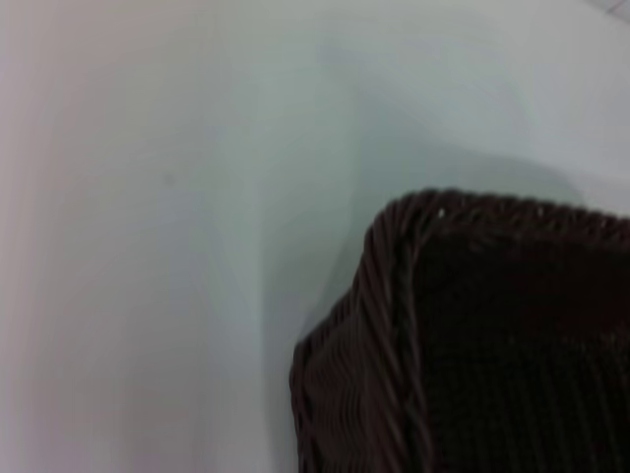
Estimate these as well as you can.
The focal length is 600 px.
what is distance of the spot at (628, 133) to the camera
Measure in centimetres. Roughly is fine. ~38 centimetres.
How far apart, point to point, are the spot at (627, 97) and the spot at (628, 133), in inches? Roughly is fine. ~1 inch.
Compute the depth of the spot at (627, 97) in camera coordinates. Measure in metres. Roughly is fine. ~0.39 metres.
